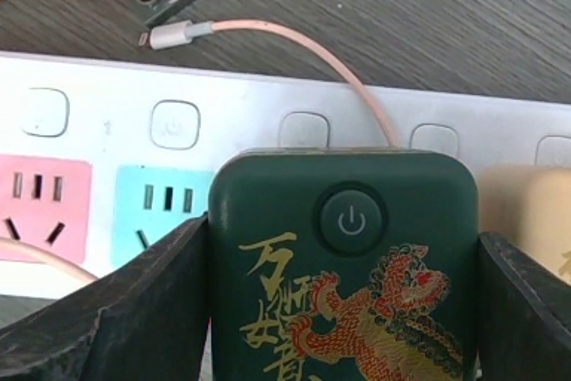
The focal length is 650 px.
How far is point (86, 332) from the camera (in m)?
0.084
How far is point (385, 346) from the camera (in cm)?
13.3
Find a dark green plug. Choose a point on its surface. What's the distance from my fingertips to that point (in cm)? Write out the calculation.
Where the fingertips would meet: pixel (344, 242), depth ≈ 14.9 cm
Dark green plug: pixel (342, 226), depth ≈ 13.0 cm
Forward = object depth − fingertip depth = 13.0 − 14.9 = -1.9 cm
Right of the fingertips ≈ 0.0 cm
Down from the fingertips ≈ -0.5 cm
Total distance = √(forward² + right² + down²) = √((-1.9)² + 0.0² + (-0.5)²) = 2.0 cm
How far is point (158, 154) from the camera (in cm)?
20.5
